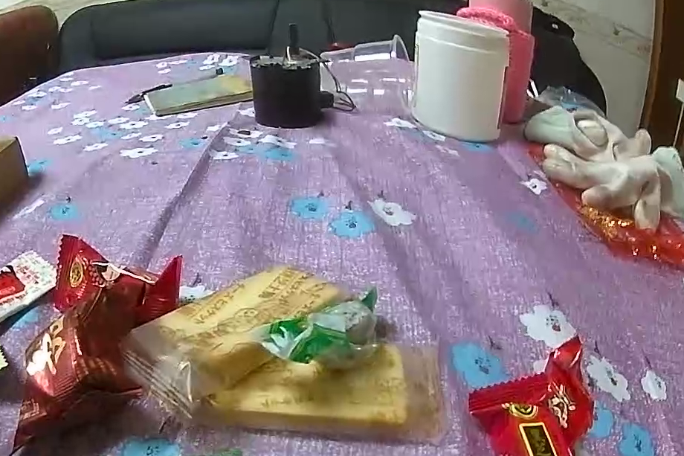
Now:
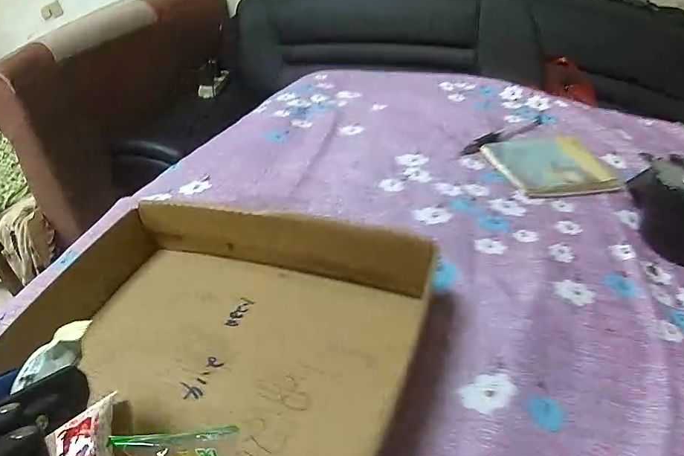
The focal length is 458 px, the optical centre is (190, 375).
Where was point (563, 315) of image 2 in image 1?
[115, 163]
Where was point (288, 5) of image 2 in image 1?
[106, 23]
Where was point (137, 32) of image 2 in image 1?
out of view
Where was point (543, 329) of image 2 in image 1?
[91, 173]
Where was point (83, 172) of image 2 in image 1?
out of view
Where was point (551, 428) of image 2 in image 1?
[63, 218]
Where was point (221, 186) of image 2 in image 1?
out of view
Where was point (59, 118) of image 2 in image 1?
out of view
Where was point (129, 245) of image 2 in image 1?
out of view
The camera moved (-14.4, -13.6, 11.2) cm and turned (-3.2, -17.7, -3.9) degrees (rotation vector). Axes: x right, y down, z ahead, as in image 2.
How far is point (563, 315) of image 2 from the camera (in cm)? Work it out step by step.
Match in image 1: (115, 163)
Lens distortion: too large to triangulate
Estimated depth ≈ 17.9 cm
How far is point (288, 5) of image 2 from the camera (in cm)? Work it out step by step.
Match in image 1: (106, 23)
Lens distortion: too large to triangulate
Estimated depth ≈ 107.5 cm
